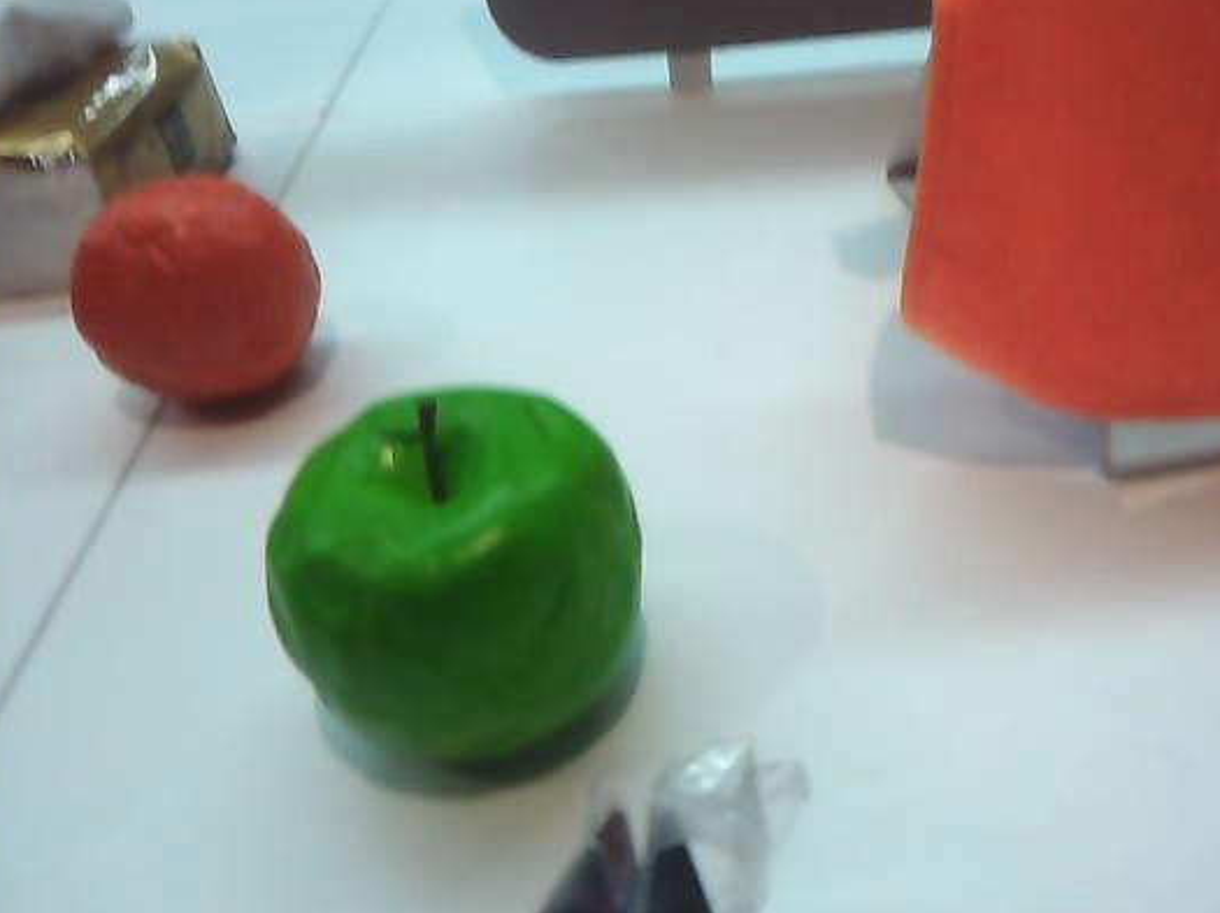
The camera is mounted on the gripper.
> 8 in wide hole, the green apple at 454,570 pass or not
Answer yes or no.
yes
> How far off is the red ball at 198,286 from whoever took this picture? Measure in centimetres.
That's 33 cm.
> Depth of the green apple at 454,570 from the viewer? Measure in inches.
Around 8 in.
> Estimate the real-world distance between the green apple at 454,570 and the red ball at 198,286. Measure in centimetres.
Close to 18 cm.
